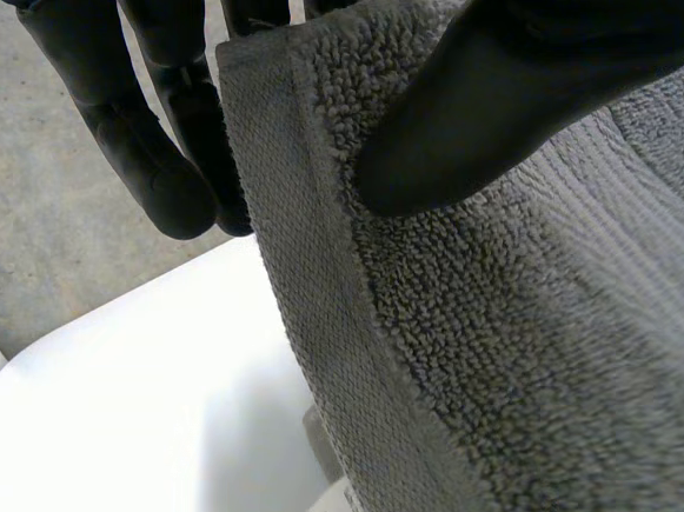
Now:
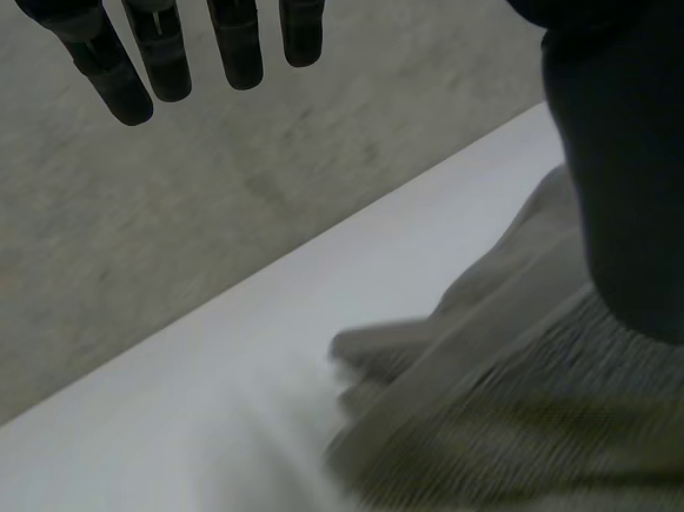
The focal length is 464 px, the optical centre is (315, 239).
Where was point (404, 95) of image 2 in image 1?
out of view
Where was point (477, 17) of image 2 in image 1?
out of view
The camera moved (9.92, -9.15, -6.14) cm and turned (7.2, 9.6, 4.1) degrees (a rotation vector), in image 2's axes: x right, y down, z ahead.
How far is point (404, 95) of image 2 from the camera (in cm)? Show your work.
In image 1: out of view, so can't triangulate
Depth by eye ≈ 74.2 cm
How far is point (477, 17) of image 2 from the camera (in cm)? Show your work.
In image 1: out of view, so can't triangulate
Depth by eye ≈ 78.9 cm
